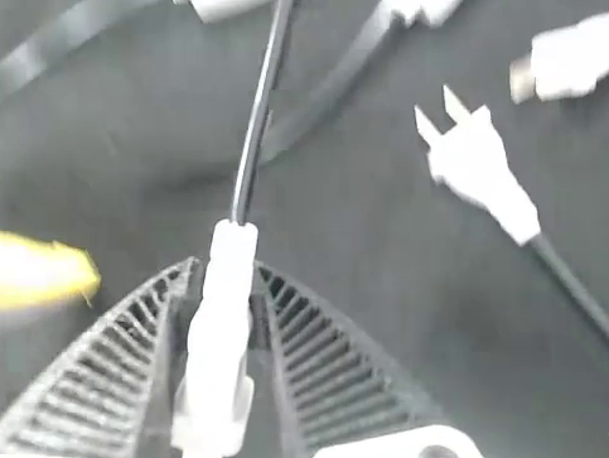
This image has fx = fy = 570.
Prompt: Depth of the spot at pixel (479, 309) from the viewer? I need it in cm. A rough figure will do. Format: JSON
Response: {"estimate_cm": 19}

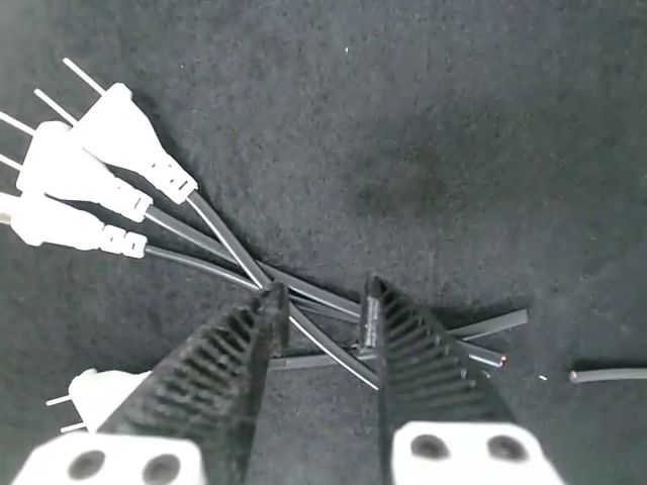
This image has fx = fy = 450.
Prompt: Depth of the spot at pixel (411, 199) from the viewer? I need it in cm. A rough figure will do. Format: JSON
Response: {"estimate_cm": 15}

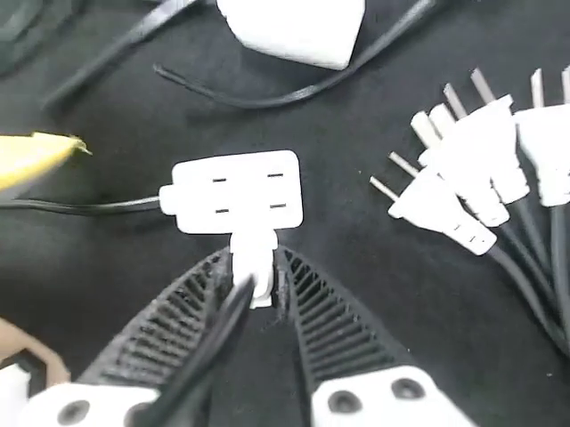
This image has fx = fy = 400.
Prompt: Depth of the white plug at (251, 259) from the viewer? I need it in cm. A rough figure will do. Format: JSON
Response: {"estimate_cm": 13}

